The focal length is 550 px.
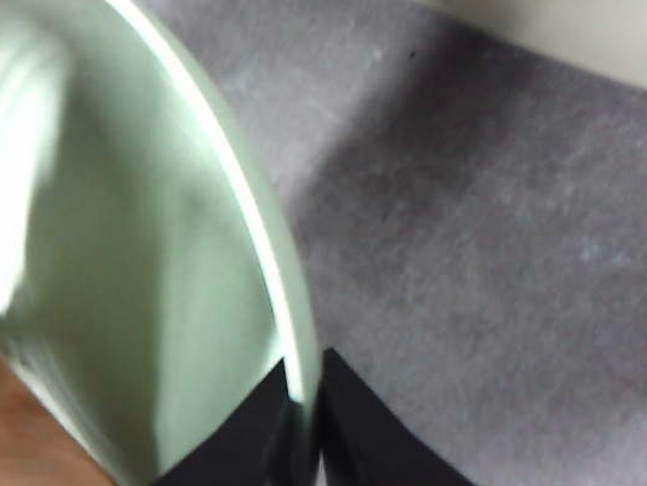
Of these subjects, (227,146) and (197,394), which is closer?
(227,146)

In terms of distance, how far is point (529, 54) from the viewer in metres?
0.283

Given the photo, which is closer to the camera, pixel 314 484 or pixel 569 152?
pixel 314 484

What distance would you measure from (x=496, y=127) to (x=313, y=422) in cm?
22.0

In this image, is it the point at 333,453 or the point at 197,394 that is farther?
the point at 197,394

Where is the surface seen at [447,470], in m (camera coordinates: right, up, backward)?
(0.017, -0.031, -0.076)

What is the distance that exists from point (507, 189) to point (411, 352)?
0.093 meters

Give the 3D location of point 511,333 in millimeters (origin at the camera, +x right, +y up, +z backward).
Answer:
(87, -42, -259)

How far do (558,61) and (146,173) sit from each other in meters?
0.212

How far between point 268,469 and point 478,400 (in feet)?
0.658

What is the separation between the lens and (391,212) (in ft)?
0.973

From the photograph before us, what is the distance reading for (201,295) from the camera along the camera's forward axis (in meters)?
0.171

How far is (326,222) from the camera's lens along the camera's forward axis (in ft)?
1.028

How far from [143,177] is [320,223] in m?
0.150

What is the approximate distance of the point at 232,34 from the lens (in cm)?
38.2

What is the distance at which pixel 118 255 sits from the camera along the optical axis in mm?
189

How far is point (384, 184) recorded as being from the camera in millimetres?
302

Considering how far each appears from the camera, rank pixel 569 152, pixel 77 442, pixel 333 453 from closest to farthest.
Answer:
pixel 333 453
pixel 77 442
pixel 569 152

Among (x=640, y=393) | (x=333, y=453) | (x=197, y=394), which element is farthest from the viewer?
(x=640, y=393)

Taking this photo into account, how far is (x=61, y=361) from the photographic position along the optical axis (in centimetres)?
20.3

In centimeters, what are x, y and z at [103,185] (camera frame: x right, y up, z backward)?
(-7.5, 2.0, -18.7)

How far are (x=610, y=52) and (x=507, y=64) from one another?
0.060 metres

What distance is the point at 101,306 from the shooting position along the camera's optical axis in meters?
0.194
